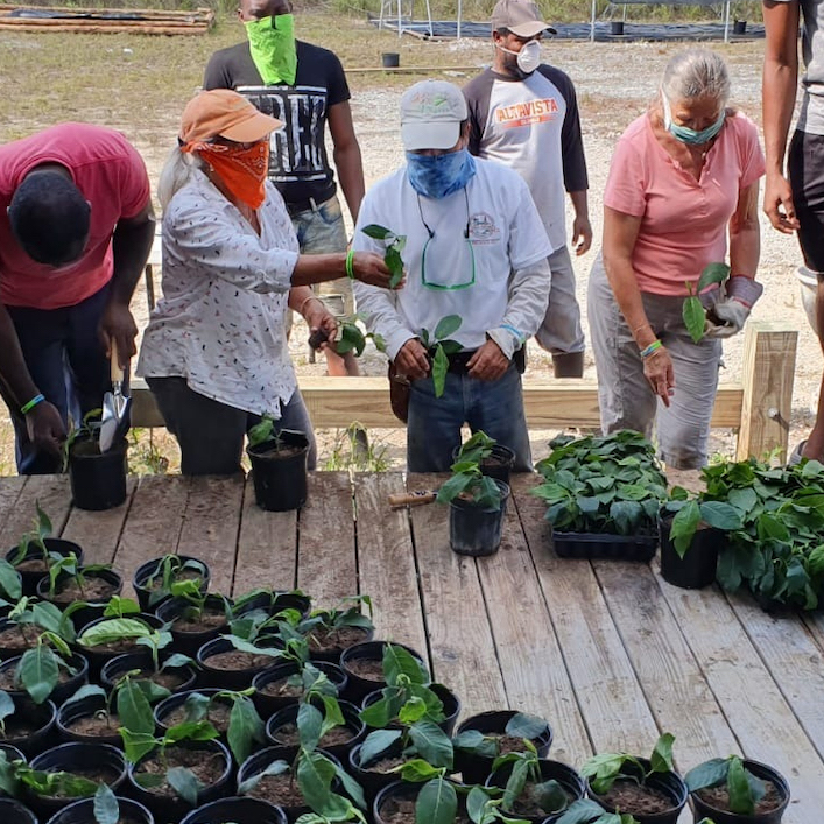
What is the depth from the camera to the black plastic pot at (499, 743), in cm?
227.0
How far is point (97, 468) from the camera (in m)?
3.473
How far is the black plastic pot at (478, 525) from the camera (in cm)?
322.1
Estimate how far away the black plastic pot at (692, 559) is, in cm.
307.6
